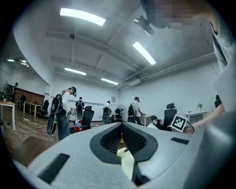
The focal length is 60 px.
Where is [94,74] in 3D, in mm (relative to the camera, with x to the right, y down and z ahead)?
(-1752, -1345, 3437)

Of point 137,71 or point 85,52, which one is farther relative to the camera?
point 137,71

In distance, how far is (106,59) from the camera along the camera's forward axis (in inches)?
100.57

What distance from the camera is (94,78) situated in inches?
151.32

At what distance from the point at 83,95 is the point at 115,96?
266.2 centimetres

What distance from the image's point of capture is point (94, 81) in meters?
3.872

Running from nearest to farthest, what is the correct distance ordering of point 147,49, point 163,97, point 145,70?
1. point 147,49
2. point 163,97
3. point 145,70

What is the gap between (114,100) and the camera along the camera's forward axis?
16.176 feet

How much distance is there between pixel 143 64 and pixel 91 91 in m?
3.976

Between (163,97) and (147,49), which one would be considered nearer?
(147,49)

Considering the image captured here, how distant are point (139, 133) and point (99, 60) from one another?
3151 millimetres

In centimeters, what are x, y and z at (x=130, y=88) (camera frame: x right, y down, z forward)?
(82.8, -44.3, 437.0)

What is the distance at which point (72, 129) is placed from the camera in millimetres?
1075

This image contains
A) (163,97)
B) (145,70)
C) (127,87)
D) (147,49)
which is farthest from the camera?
(127,87)

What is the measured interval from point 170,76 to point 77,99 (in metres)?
5.798

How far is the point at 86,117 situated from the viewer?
1.423 meters

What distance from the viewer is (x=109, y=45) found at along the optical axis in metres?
1.922

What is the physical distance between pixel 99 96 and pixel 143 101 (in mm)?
3173

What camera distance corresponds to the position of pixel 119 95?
529.6cm

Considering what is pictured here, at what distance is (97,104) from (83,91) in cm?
142.8

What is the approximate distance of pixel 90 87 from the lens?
152.80 inches

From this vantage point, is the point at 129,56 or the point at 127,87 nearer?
the point at 129,56

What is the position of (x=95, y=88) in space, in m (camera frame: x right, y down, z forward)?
(-1.914, -0.492, 4.123)
